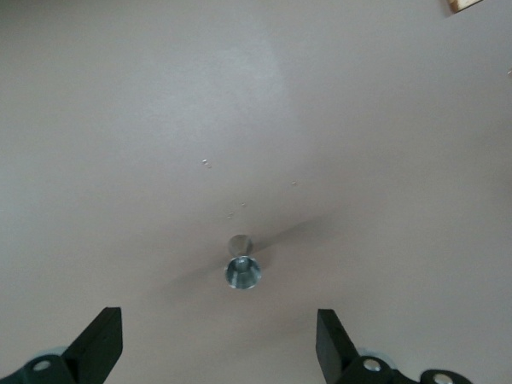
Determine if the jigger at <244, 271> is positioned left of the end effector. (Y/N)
N
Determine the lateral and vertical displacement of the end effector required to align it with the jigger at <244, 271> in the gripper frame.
1.3 centimetres right, then 7.4 centimetres down.
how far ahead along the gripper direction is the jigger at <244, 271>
Roughly 28.0 centimetres.
